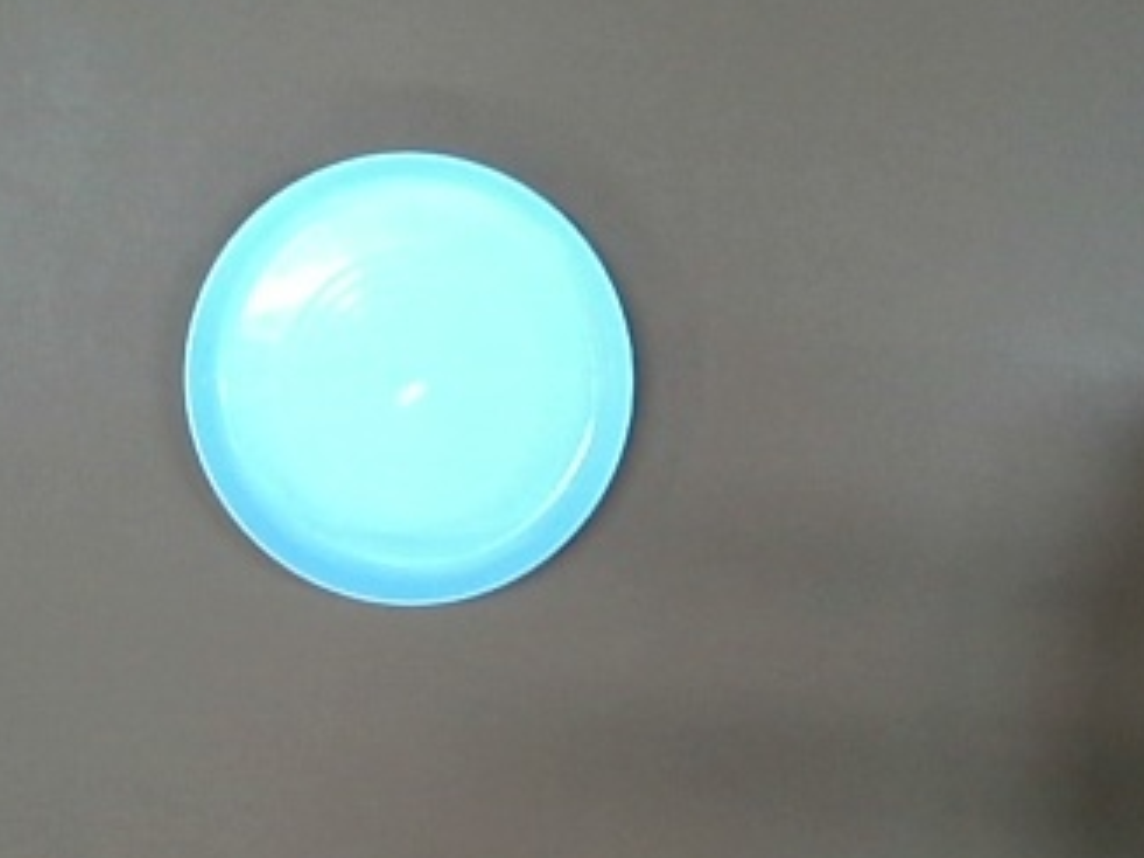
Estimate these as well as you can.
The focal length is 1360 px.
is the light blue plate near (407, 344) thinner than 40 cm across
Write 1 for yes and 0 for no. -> 1
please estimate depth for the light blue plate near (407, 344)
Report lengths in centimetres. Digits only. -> 57.2
